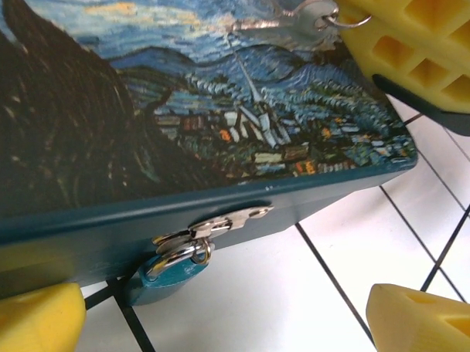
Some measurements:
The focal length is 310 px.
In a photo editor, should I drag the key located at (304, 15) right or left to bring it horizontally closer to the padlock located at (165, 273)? left
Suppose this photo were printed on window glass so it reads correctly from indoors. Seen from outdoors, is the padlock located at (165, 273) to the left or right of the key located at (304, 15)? right
